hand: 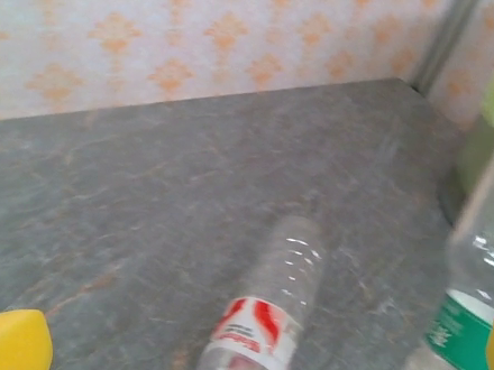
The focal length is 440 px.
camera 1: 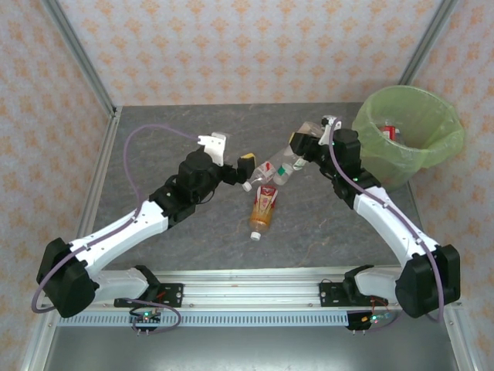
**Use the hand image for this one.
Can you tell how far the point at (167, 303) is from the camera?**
Around 39.3 centimetres.

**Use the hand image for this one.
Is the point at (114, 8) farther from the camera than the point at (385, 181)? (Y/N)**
N.

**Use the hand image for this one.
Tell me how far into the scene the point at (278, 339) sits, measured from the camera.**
Around 32.0 centimetres.

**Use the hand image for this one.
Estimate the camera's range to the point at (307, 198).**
Around 52.4 centimetres.

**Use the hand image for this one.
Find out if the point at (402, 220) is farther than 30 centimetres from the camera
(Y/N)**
Y.

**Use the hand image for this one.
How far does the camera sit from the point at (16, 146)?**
Around 49.1 centimetres.

